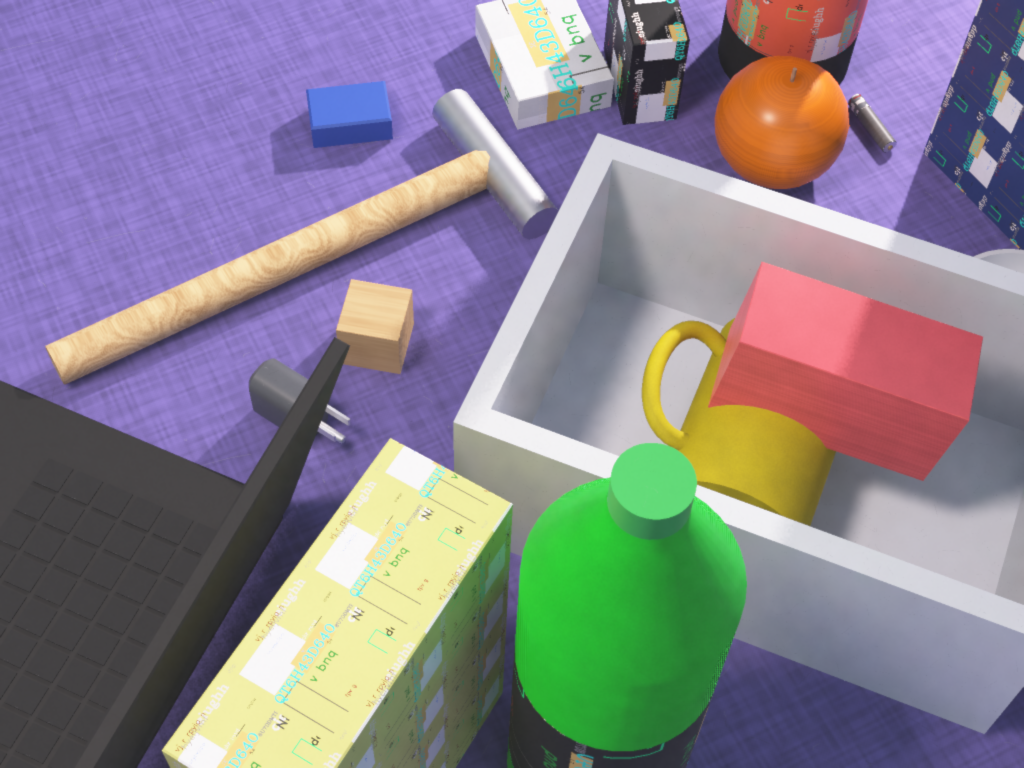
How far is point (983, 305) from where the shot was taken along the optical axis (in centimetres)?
85.1

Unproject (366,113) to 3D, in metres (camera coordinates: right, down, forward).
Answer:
(-0.092, -0.171, 1.015)

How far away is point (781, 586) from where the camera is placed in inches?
31.05

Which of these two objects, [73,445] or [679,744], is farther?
[73,445]

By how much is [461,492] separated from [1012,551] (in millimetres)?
361

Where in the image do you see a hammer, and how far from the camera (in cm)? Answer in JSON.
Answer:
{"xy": [324, 241], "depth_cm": 95.9}

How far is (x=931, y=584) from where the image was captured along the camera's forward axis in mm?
745

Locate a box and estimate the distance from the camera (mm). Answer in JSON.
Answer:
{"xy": [646, 57], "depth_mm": 990}

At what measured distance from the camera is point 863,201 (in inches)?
39.93

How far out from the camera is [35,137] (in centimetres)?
102.5

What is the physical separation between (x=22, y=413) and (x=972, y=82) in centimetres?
59.0

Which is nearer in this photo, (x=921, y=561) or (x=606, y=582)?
(x=606, y=582)

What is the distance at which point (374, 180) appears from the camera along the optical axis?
1014mm

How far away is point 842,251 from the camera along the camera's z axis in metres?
0.86

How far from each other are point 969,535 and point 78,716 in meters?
0.49

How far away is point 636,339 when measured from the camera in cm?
95.2

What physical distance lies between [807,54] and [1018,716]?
429 millimetres

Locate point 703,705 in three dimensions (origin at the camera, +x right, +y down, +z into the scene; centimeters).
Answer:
(7.9, 13.3, 66.3)

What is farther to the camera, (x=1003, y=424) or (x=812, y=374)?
(x=1003, y=424)
